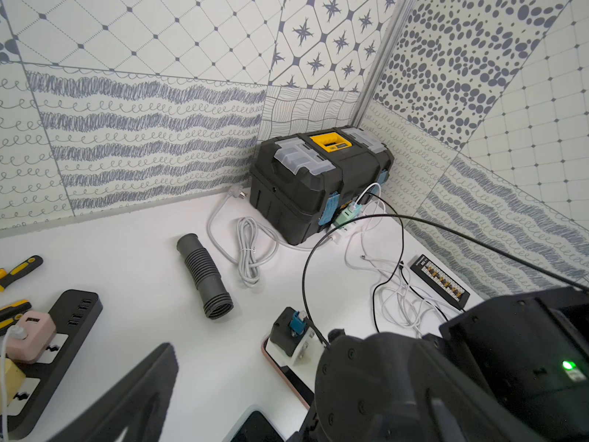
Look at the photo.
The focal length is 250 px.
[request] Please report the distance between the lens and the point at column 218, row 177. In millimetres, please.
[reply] The point at column 218, row 177 sits about 682mm away.
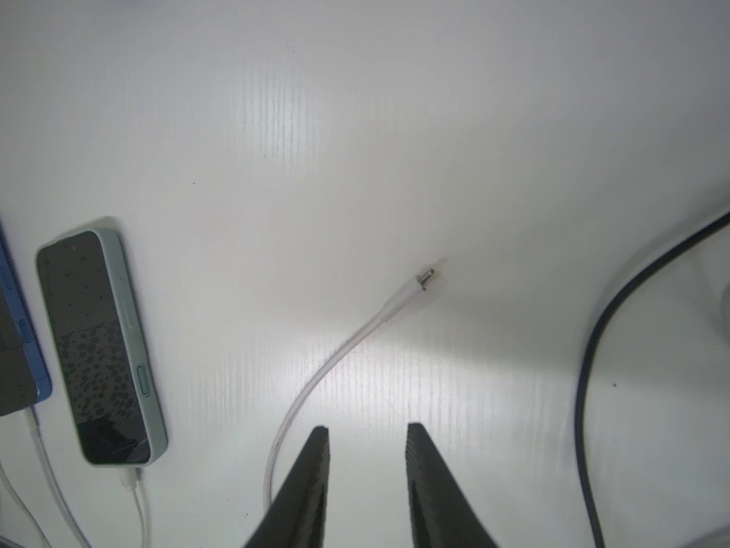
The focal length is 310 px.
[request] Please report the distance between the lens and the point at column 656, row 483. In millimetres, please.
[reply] The point at column 656, row 483 sits about 128mm away.
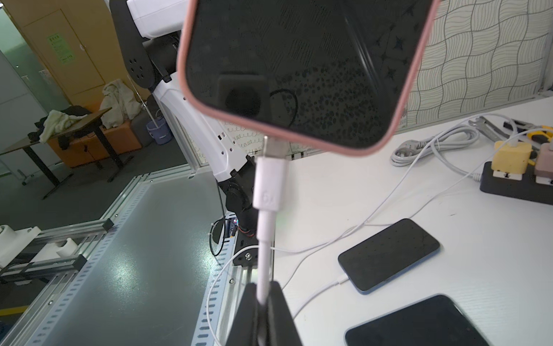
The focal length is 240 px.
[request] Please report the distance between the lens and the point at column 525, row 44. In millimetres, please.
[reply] The point at column 525, row 44 sits about 628mm away.
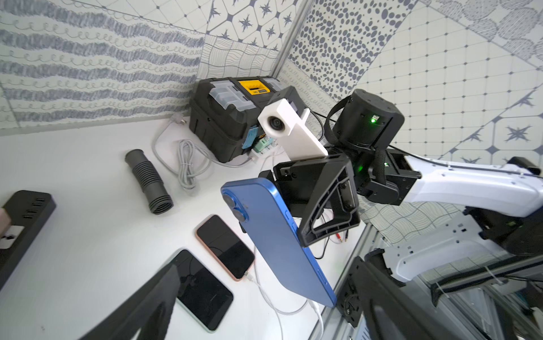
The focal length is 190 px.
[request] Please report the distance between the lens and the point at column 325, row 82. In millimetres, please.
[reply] The point at column 325, row 82 sits about 791mm away.
